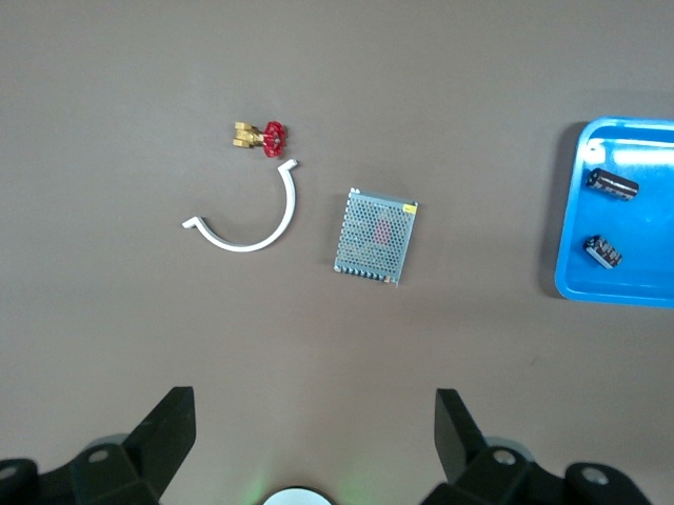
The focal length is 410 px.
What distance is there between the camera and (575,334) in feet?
2.112

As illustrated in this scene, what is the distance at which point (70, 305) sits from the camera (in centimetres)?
68.0

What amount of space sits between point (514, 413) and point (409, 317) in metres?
0.243

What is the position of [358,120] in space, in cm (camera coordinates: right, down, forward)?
(2.7, -20.2, 60.4)

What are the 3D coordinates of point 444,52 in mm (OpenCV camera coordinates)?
(150, -294, 581)

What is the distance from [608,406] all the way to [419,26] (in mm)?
664

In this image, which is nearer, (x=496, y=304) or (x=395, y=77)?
(x=395, y=77)

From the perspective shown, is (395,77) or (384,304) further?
(384,304)

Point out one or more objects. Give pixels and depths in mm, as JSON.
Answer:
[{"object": "capacitors", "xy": [602, 250], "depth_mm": 590}]

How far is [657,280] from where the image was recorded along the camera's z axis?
2.038 feet

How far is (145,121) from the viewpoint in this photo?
620 millimetres

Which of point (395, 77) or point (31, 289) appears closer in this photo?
point (395, 77)

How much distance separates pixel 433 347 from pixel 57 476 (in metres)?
0.605

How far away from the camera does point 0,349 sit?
2.296 feet

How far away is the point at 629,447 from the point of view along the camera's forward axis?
67.2cm

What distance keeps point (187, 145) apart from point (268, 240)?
191 millimetres

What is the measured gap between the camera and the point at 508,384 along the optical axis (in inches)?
26.13

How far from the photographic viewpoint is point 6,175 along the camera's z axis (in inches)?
25.40
